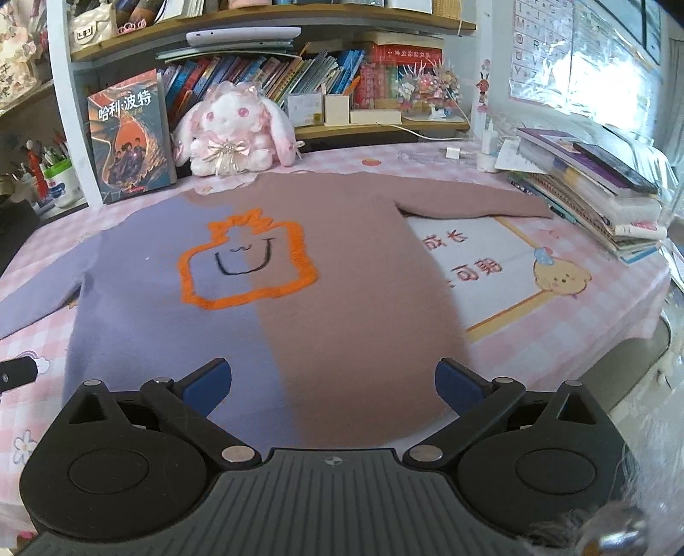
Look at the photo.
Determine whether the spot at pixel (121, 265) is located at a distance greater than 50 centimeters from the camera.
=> No.
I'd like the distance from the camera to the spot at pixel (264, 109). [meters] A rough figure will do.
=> About 0.50 meters.
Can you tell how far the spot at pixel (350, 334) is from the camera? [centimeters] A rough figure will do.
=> About 25 centimeters.
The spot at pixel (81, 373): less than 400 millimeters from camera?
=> Yes.
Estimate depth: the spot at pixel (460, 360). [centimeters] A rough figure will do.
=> About 23 centimeters.
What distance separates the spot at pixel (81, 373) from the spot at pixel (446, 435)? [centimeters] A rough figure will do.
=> About 30 centimeters.
